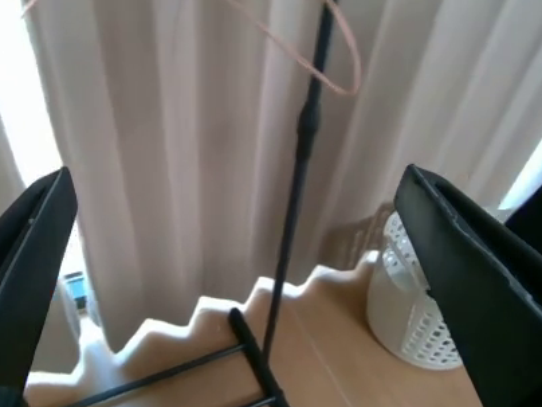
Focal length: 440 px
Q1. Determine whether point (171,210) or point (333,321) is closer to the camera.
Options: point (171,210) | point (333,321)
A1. point (171,210)

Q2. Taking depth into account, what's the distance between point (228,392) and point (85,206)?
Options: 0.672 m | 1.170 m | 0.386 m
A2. 0.672 m

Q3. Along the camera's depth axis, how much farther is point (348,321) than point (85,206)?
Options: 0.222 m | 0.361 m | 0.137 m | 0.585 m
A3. 0.585 m

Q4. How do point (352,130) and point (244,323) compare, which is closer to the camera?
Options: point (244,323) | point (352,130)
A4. point (352,130)

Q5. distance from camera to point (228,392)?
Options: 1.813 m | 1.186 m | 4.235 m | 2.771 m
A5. 1.186 m

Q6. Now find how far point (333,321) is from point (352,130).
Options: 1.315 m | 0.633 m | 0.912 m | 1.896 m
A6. 0.633 m

